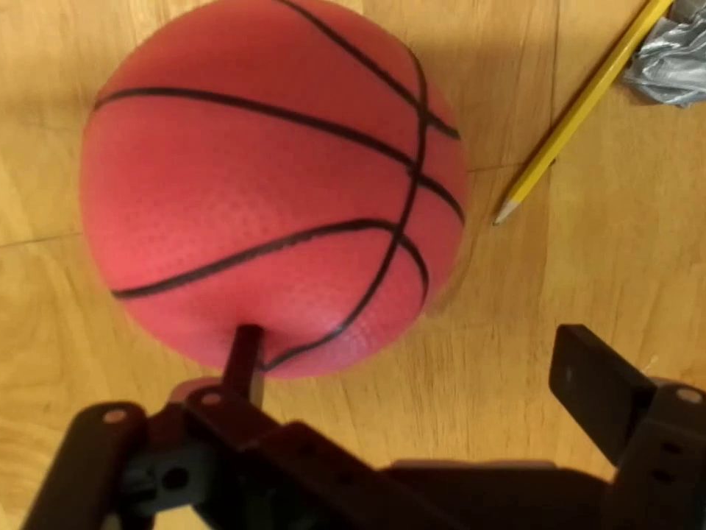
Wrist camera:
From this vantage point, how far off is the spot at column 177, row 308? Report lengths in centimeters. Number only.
14.3
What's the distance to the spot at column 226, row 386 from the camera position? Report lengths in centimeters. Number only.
11.9
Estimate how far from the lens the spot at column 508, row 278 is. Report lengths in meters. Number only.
0.266
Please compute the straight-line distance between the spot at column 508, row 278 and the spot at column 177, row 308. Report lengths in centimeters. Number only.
17.3
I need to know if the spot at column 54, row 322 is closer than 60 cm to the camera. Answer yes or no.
yes
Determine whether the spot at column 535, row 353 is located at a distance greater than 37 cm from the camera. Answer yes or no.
no
